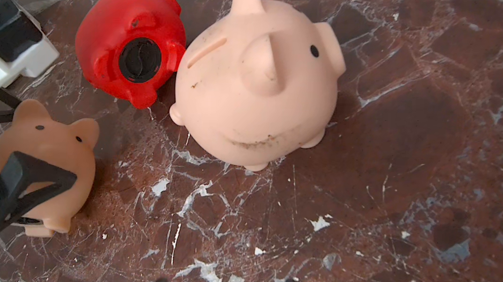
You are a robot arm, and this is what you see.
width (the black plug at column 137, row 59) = 44 millimetres
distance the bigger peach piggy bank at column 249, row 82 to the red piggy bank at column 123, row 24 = 167 millimetres
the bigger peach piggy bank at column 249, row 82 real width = 103 millimetres
